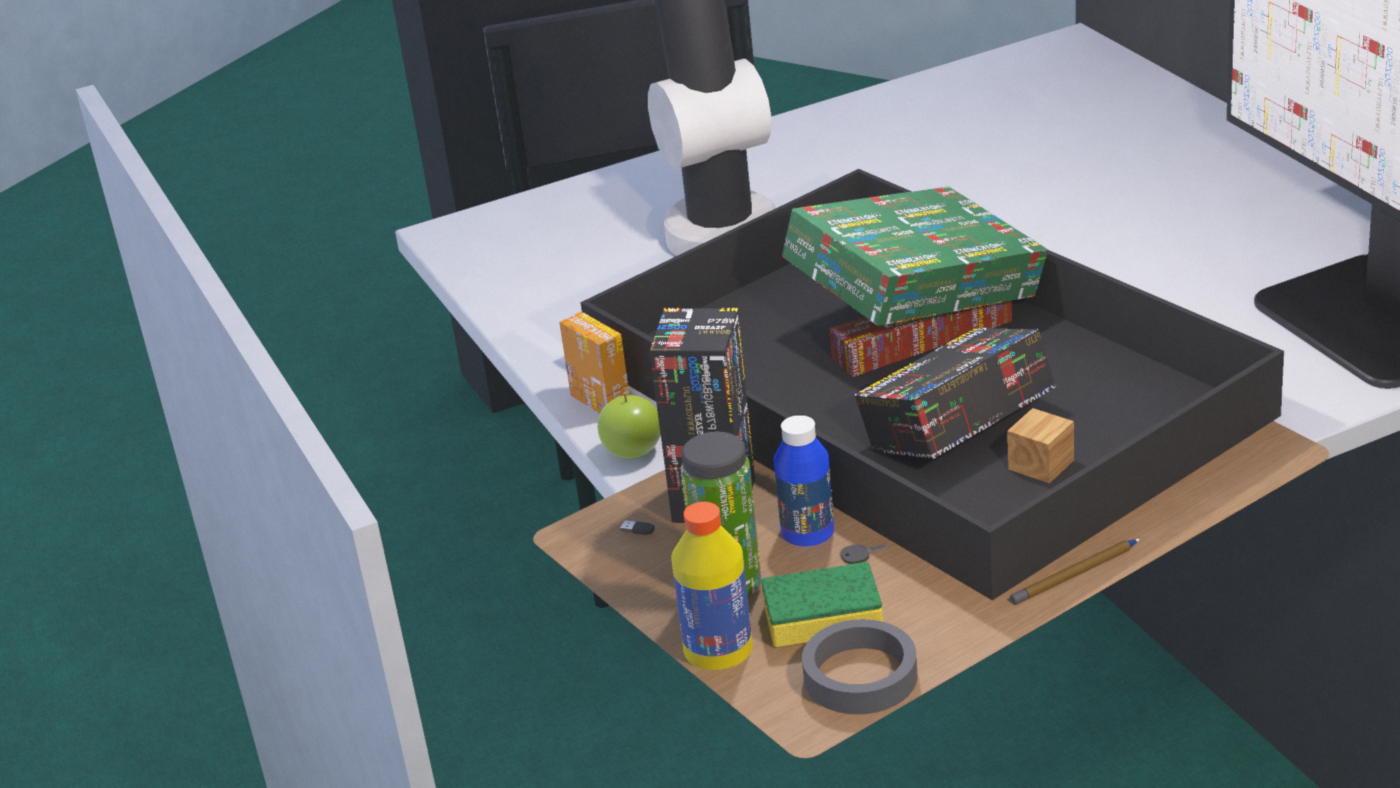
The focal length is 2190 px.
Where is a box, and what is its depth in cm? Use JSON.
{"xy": [913, 254], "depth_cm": 221.3}
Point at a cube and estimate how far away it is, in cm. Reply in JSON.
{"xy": [1040, 445], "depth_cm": 206.3}
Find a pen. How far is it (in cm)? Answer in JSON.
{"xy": [1071, 571], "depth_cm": 195.4}
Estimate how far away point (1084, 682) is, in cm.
327.1
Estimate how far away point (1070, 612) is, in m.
3.413
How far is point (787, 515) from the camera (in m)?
2.028
